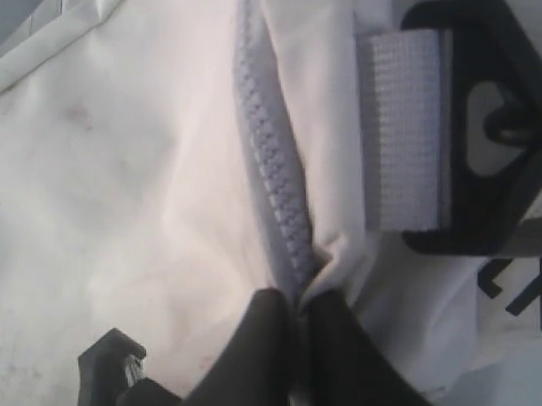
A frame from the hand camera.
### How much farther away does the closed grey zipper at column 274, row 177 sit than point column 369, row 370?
Roughly 0.033 meters.

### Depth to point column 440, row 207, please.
Estimated at 0.123 meters.

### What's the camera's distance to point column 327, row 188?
The camera is 0.116 meters from point column 327, row 188.

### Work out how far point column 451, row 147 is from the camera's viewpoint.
Maybe 0.122 meters.

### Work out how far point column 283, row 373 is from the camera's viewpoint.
Estimated at 0.091 meters.

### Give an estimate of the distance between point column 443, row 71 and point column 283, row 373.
About 0.071 meters apart.

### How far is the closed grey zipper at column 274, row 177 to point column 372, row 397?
My estimate is 0.053 meters.

